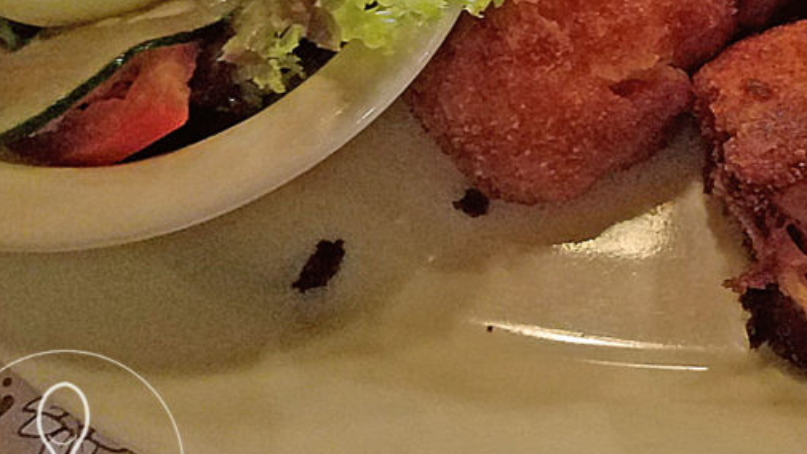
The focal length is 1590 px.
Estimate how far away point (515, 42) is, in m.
0.287
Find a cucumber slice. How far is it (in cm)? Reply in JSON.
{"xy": [59, 63], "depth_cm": 25.7}
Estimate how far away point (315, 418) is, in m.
0.262
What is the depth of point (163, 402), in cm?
25.6
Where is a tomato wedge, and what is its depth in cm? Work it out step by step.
Location: (120, 112)
Edges: (32, 160), (200, 51)
Size in pixels = √((200 - 32)² + (160 - 51)²) = 200 px
Real size ≈ 3.2 cm
Depth = focal length × real size / size in pixels = 1590 × 3.2 / 200 = 25.4 cm
